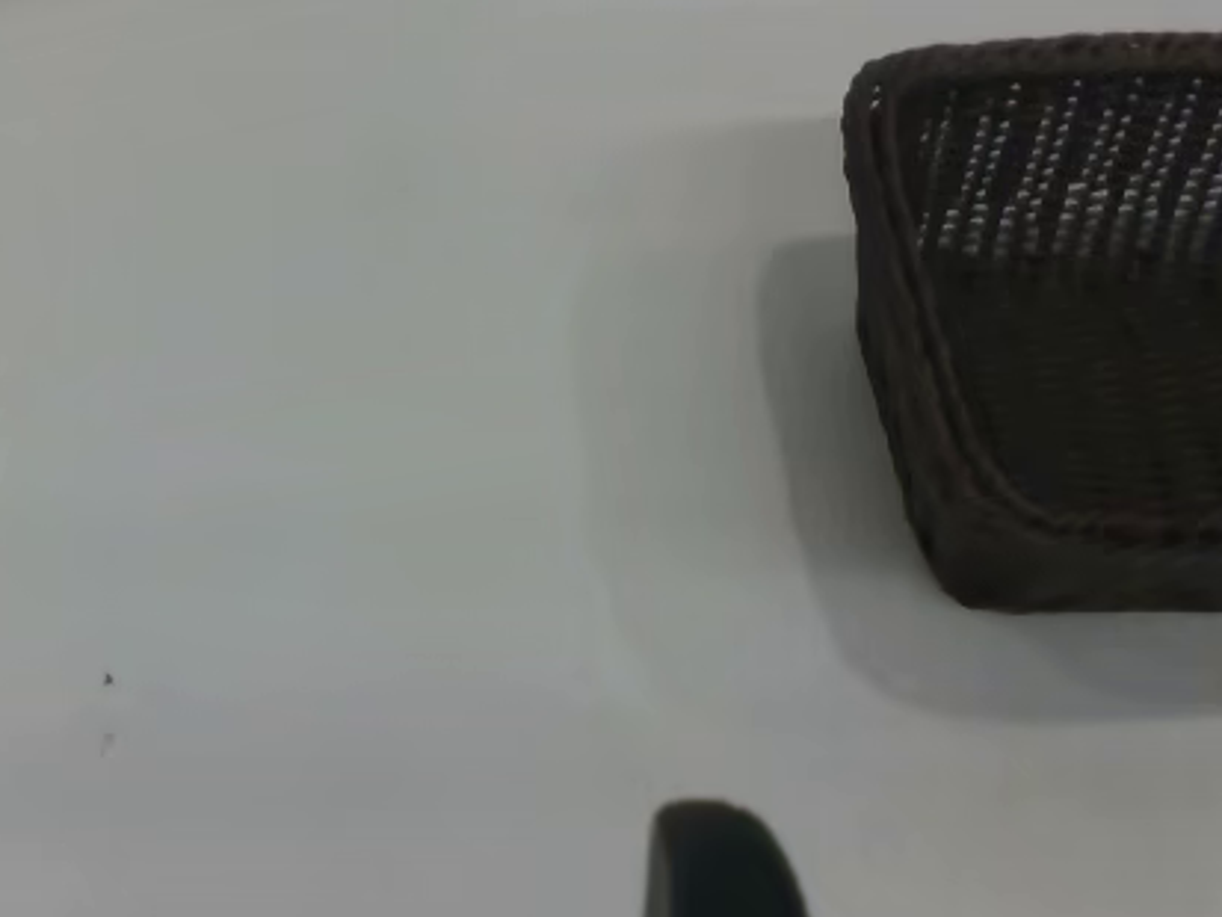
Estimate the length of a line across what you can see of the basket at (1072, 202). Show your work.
True size ≈ 18.7 cm
Edges: (1068, 39), (1068, 607)
Size in pixels = 607 − 39 = 568 px
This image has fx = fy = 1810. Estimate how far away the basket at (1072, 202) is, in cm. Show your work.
Depth = focal length × true size / size in pixels = 1810 × 18.7 / 568 = 59.6 cm
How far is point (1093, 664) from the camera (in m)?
0.58
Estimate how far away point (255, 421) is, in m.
0.63
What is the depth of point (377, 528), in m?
0.61
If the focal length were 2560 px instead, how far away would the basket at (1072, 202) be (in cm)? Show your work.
Depth = focal length × true size / size in pixels = 2560 × 18.7 / 568 = 84.3 cm
